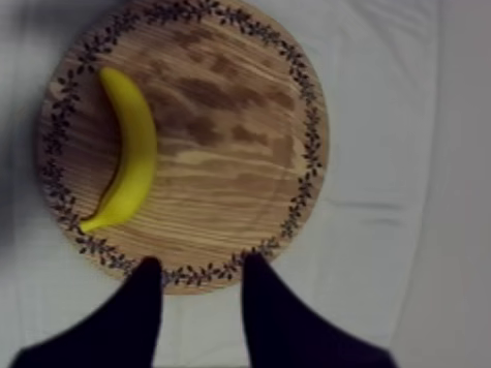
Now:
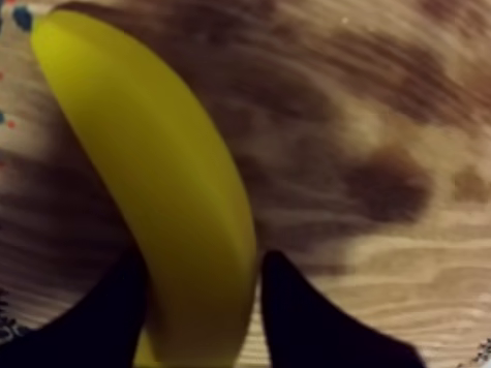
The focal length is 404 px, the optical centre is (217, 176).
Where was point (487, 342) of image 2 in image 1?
[285, 223]
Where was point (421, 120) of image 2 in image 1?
[213, 107]
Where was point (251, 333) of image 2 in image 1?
[158, 197]
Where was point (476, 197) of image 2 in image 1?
[246, 139]
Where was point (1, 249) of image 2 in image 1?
[66, 148]
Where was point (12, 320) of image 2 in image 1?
[62, 184]
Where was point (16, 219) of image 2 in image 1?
[75, 136]
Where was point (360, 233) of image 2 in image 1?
[196, 150]
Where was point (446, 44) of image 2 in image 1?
[220, 80]
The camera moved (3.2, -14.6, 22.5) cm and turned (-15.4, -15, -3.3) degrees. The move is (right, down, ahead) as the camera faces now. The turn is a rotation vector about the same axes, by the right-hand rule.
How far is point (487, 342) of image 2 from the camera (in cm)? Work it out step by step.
Match in image 1: (285, 223)
Lens distortion: too large to triangulate
Depth by eye ≈ 17.5 cm
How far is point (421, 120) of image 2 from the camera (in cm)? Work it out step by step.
Match in image 1: (213, 107)
Lens distortion: too large to triangulate
Depth by eye ≈ 12.2 cm
